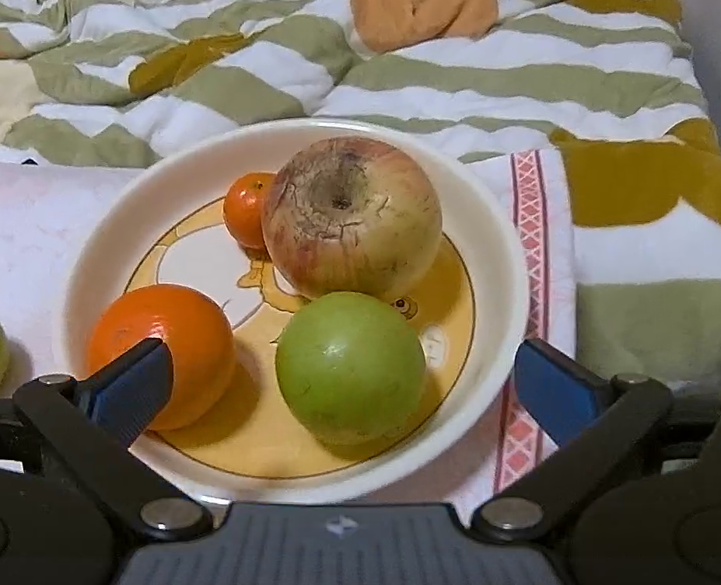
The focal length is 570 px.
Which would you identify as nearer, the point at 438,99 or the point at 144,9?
the point at 438,99

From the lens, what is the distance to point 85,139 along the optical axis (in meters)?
0.661

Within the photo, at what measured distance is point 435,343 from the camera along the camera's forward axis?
0.242 metres

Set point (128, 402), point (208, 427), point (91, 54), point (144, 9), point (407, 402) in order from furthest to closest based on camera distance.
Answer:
point (144, 9) > point (91, 54) > point (208, 427) > point (407, 402) > point (128, 402)

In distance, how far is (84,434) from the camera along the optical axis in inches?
2.99

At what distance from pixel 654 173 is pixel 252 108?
0.427 meters

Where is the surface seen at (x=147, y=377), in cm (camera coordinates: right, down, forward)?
(-4.4, 1.9, 11.5)

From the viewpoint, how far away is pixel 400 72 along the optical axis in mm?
710

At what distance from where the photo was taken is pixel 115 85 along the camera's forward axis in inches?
27.75

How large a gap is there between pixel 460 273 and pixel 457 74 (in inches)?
20.30

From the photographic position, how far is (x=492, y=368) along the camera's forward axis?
0.202m

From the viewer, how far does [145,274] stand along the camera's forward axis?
0.271m

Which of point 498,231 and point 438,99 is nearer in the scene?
point 498,231

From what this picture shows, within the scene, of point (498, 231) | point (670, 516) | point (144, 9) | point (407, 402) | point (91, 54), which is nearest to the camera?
point (670, 516)

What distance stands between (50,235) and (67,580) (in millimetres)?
301

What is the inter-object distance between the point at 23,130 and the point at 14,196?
45.2 cm

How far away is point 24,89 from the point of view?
0.710 meters

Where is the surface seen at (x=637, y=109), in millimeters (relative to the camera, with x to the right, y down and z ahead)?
(330, -205, 607)

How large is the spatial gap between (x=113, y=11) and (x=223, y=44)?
251 millimetres

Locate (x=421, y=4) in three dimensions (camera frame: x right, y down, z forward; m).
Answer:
(0.090, -0.407, 0.752)

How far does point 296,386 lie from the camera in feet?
0.636

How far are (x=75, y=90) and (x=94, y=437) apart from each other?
2.585ft

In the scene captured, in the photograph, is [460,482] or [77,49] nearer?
[460,482]
